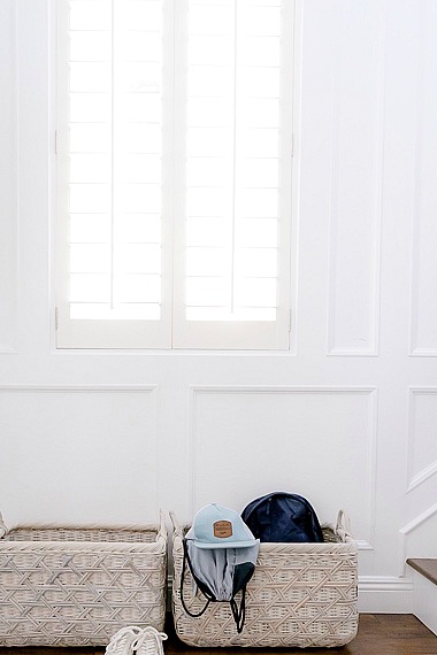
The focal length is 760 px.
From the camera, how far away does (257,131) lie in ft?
8.25

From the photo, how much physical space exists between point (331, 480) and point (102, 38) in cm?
156

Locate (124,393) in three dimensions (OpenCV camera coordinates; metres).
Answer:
(-0.30, 0.21, 2.43)

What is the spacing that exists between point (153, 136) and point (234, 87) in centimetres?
29

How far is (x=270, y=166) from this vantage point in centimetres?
251

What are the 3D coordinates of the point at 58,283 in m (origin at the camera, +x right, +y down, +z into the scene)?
(-0.51, -0.14, 2.45)

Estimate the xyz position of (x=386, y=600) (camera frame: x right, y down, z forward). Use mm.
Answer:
(545, 882, 2413)

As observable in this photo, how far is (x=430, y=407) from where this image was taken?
2.50 metres

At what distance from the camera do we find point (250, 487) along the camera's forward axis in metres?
2.43

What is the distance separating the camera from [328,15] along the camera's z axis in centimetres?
255

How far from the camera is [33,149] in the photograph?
2.46m

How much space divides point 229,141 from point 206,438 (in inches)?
36.8

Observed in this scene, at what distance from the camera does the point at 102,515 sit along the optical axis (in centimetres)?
239

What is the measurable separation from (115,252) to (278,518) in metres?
0.98

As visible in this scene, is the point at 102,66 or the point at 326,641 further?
the point at 102,66

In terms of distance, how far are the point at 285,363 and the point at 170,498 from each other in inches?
22.4

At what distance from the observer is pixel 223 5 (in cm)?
252

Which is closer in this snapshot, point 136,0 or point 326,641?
point 326,641

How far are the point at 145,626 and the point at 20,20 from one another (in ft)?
6.13

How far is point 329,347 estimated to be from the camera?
2.48 m
